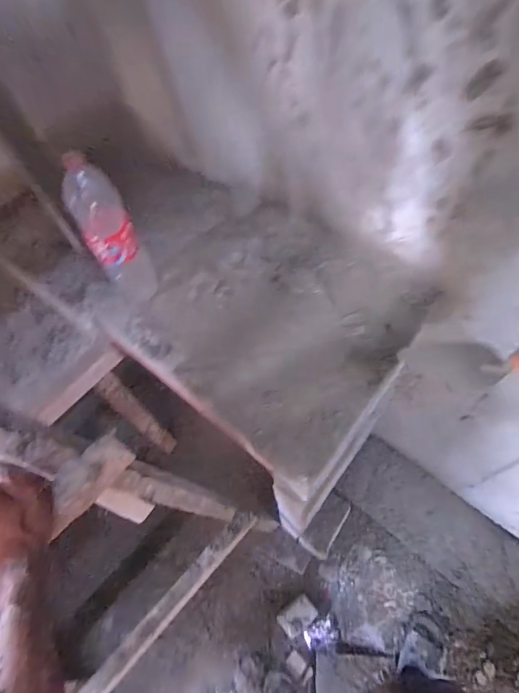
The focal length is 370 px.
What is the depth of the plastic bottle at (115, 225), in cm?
72.6
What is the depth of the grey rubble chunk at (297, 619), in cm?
127.5
